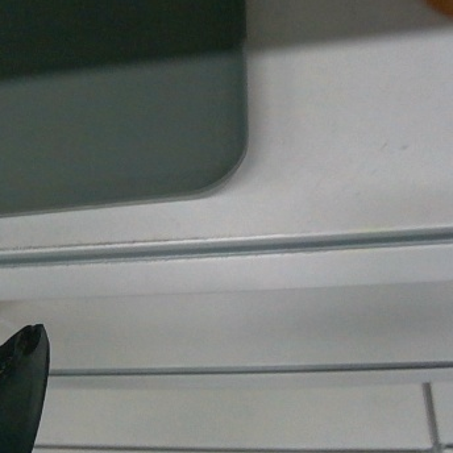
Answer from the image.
The axial distance from the jaws to the tray at [30, 92] is 0.267 metres.
Aligning the TCP with the tray at [30, 92] requires a shift to the left.
